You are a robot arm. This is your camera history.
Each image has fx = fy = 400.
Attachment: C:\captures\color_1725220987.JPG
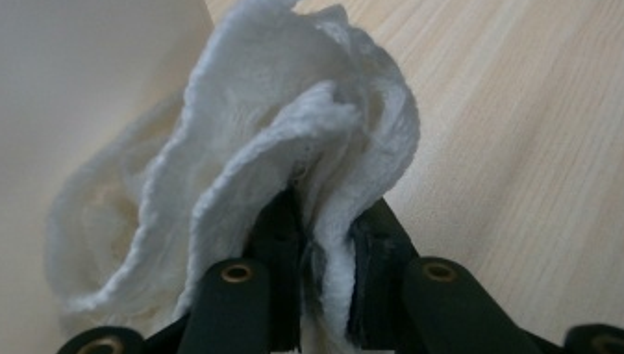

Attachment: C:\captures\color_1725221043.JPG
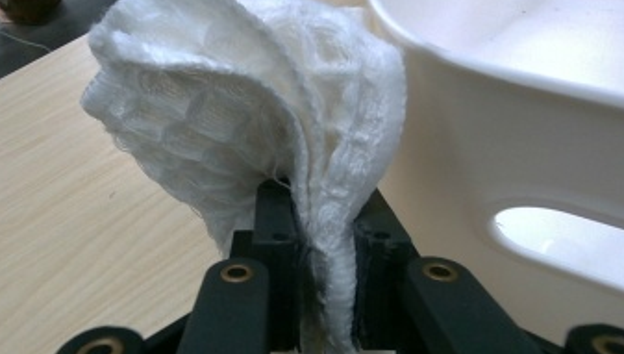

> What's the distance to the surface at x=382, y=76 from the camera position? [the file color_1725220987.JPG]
8.5cm
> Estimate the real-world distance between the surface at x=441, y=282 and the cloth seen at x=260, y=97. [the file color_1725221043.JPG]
5.1cm
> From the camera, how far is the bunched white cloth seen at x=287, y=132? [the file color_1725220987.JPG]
7.8cm
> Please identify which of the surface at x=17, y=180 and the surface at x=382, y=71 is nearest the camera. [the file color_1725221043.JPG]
the surface at x=382, y=71
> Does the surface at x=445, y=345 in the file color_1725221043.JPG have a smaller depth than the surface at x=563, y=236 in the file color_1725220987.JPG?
yep
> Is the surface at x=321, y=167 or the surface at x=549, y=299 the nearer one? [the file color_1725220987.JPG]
the surface at x=321, y=167
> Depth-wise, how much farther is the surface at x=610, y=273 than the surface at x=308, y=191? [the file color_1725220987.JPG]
4.4cm
